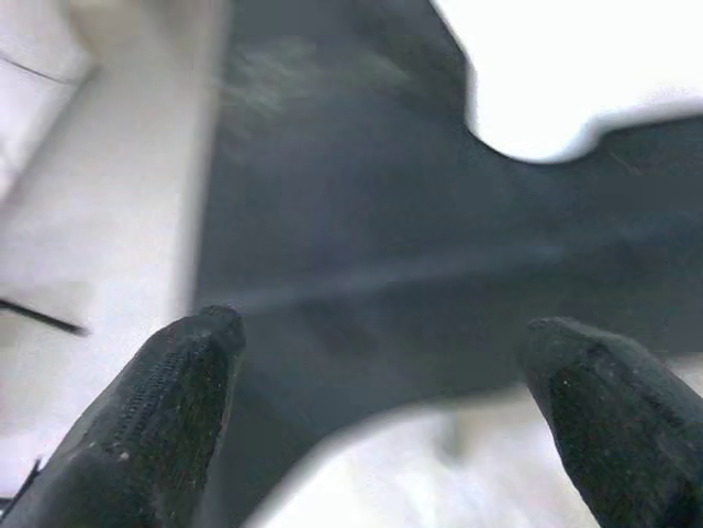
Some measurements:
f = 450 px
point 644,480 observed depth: 65 mm.
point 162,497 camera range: 64 mm.
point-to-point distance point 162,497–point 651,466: 70 mm.
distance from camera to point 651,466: 63 mm.
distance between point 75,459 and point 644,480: 79 mm.
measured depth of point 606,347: 74 mm.
